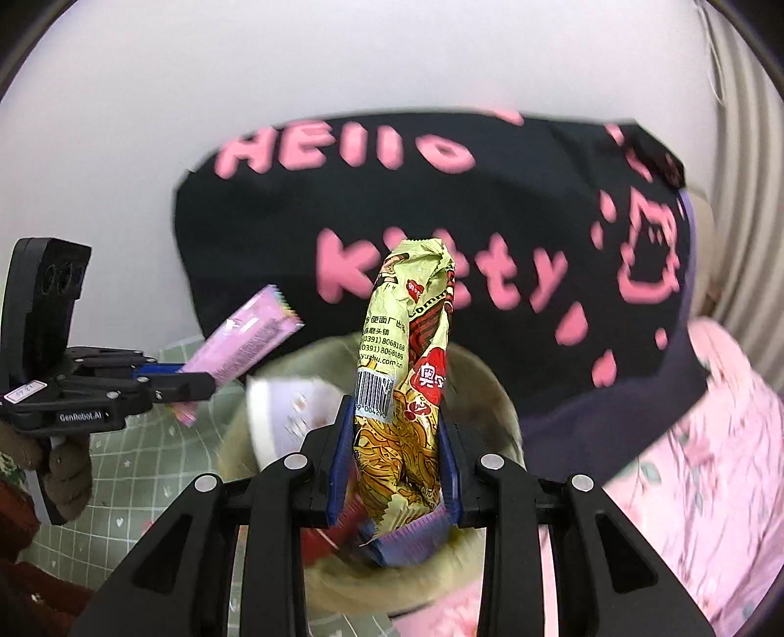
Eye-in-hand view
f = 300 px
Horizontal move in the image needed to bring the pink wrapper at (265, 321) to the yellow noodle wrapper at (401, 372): right.
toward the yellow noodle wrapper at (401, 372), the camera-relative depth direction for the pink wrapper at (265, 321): closer
